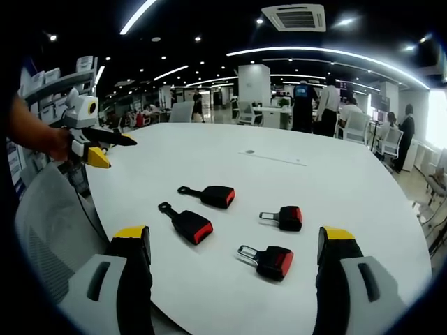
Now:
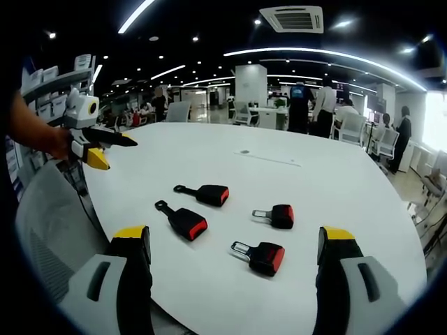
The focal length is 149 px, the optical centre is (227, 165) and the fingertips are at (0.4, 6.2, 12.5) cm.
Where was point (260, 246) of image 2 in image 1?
[268, 250]
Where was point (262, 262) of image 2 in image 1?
[271, 267]
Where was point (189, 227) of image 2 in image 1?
[194, 230]
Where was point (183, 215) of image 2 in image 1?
[187, 218]
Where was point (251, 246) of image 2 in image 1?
[259, 250]
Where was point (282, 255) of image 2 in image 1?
[291, 260]
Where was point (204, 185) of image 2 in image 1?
[209, 187]
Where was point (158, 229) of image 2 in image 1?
[161, 232]
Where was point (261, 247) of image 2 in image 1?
[269, 251]
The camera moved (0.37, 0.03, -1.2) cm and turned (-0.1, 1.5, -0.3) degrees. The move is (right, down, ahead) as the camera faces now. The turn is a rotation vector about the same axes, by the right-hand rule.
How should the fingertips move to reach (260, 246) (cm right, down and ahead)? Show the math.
Match in image 1: (268, 250)
Lens distortion: too large to triangulate
Estimated depth ≈ 21.2 cm
Right of the camera ≈ 5.4 cm
Down from the camera ≈ 13.3 cm
Offset = (right, down, depth) − fingertips = (5.4, 13.3, 21.2) − (0.4, 6.2, 12.5) = (5.0, 7.1, 8.7) cm
Between the fingers? no
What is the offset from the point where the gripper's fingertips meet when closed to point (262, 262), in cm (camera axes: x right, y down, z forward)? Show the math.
Match in image 1: (271, 267)
Lens distortion: too large to triangulate
Estimated depth ≈ 18.0 cm
Right of the camera ≈ 5.2 cm
Down from the camera ≈ 14.4 cm
Offset = (right, down, depth) − fingertips = (5.2, 14.4, 18.0) − (0.4, 6.2, 12.5) = (4.8, 8.2, 5.5) cm
Between the fingers? no
